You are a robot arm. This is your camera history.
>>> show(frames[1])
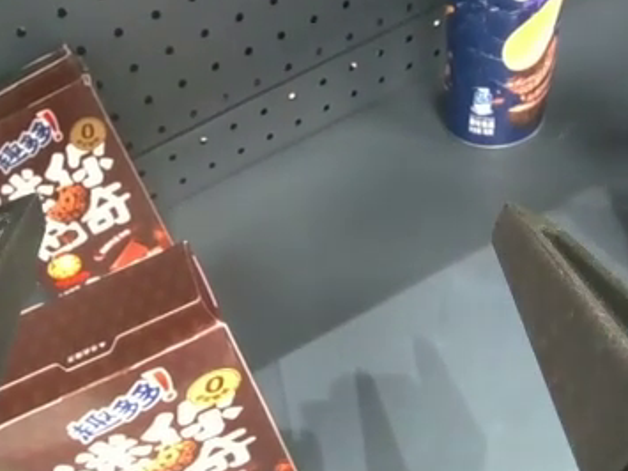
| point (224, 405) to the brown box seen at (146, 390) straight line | 3.8 cm |
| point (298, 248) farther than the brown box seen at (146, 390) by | 21.1 cm |
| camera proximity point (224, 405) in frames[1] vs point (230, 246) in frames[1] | point (224, 405) in frames[1] |
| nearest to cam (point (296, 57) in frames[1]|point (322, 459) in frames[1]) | point (322, 459) in frames[1] |
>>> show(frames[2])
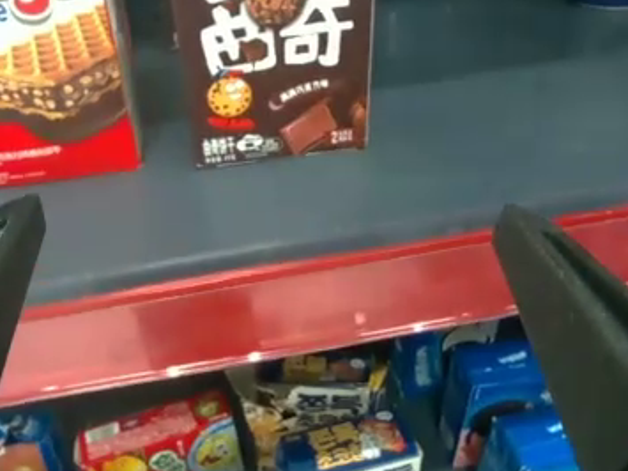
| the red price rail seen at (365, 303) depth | 26.3 cm |
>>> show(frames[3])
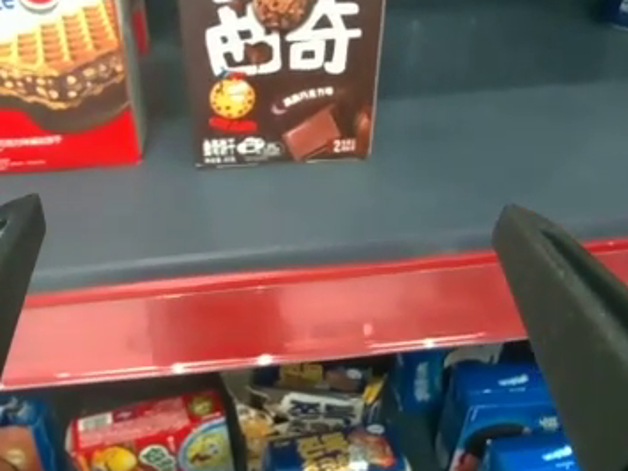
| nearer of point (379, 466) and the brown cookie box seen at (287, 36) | the brown cookie box seen at (287, 36) |
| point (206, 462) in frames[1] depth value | 24.3 cm |
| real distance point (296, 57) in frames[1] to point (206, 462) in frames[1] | 28.6 cm |
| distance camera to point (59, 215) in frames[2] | 27.5 cm |
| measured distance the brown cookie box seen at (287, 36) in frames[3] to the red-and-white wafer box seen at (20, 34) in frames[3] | 12.2 cm |
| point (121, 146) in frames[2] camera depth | 29.4 cm |
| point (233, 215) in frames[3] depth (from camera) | 27.3 cm |
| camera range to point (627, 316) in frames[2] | 10.0 cm |
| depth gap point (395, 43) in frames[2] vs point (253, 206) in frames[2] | 15.5 cm |
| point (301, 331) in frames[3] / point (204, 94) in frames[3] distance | 12.1 cm |
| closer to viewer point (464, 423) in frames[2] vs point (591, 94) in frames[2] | point (591, 94) in frames[2] |
